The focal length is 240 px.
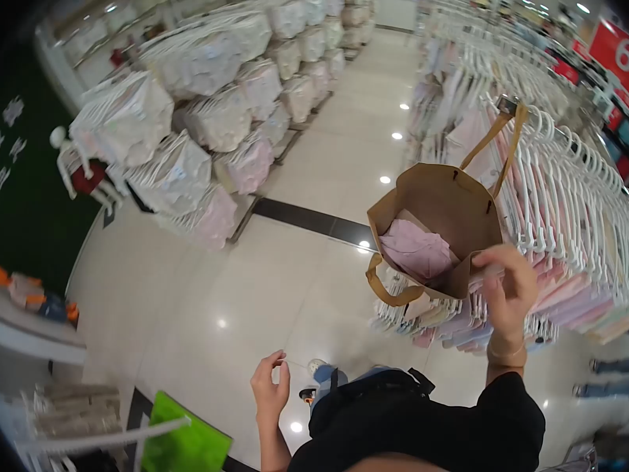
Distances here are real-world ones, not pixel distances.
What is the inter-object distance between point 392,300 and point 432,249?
5.91 inches

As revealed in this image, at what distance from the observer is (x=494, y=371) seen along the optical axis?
0.858 ft

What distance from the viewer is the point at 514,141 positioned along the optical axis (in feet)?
0.624

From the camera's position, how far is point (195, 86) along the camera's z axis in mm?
726

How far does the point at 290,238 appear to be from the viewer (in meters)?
1.495

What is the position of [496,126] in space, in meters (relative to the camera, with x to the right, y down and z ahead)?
(0.216, -0.135, 0.207)

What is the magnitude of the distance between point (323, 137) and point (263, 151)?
0.761 metres

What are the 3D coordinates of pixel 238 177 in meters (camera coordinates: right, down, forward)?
(-0.403, -0.310, 1.218)

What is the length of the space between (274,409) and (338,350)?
3.306 feet

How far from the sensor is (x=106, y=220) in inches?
66.49

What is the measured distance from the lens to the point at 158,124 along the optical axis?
647 mm

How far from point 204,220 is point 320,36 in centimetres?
148.6

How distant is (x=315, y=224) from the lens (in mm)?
1560

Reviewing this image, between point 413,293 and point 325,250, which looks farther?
point 325,250

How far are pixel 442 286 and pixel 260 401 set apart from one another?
1.285 ft

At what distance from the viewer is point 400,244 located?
18.23 inches

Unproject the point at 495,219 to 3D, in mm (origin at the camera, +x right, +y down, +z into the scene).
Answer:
(232, -23, 248)

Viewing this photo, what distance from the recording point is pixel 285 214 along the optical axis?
5.292ft

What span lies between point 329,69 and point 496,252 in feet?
6.644
